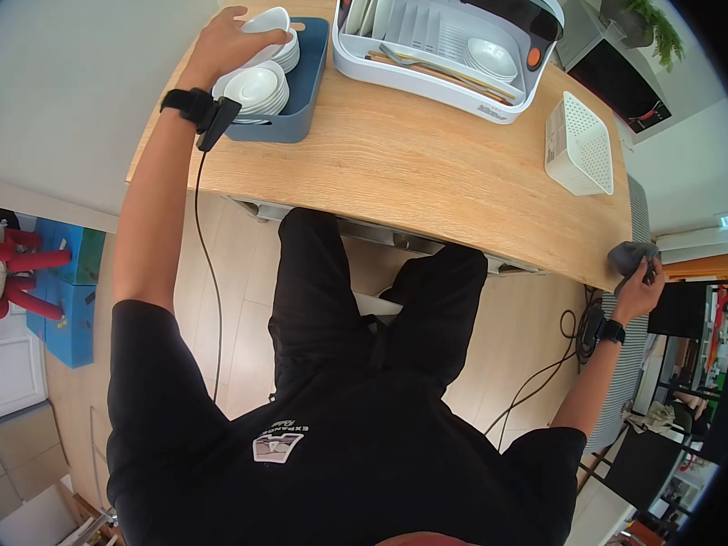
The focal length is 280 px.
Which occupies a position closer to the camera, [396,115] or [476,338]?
[396,115]

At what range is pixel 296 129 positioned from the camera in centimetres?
40.9

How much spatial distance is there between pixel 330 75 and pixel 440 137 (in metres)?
0.23

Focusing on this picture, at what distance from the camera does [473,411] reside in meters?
1.10

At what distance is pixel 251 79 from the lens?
326mm

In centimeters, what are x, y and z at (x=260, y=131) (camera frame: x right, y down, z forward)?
(-16.5, -23.6, 39.7)

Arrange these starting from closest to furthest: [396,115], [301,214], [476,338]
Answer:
1. [396,115]
2. [301,214]
3. [476,338]

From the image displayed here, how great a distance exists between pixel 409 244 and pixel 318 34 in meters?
0.80

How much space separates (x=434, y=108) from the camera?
1.456ft

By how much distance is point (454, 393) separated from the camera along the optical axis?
1.11 metres

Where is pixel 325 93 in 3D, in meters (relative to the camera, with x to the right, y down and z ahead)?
(-0.061, -0.325, 0.427)

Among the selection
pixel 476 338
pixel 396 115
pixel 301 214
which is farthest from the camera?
pixel 476 338

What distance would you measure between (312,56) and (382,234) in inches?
28.56

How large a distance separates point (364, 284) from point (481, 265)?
0.60 m

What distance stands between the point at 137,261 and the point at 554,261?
2.079ft

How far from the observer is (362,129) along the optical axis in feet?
1.40

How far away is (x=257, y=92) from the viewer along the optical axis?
334 mm

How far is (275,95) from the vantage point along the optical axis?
1.113ft

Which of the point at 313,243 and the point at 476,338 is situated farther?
the point at 476,338

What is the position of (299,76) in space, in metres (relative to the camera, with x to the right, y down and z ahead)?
(-0.102, -0.344, 0.392)

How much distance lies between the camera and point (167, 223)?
8.52 inches

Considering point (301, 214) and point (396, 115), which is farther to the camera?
point (301, 214)

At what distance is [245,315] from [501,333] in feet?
3.73
